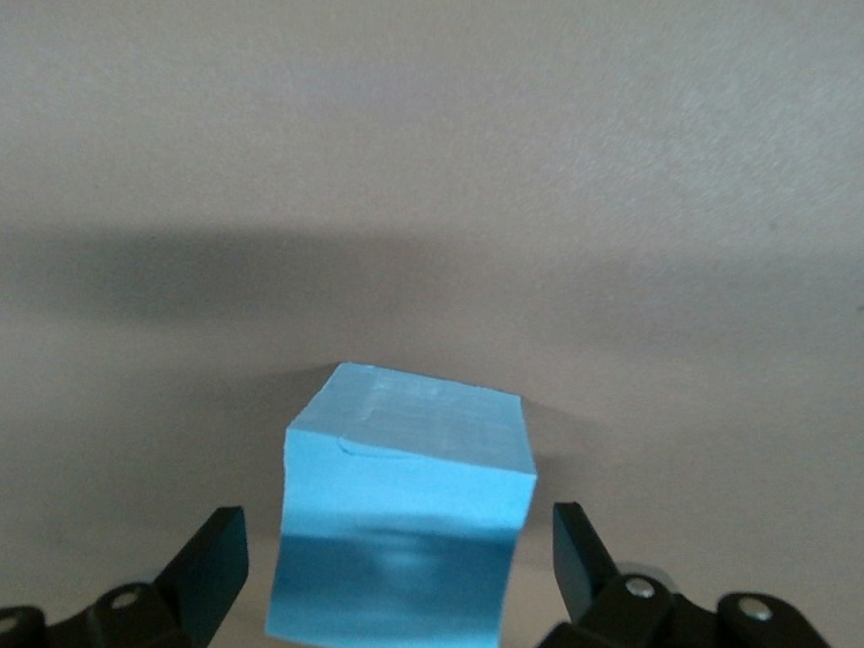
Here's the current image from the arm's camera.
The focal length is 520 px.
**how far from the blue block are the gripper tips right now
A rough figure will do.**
5 cm

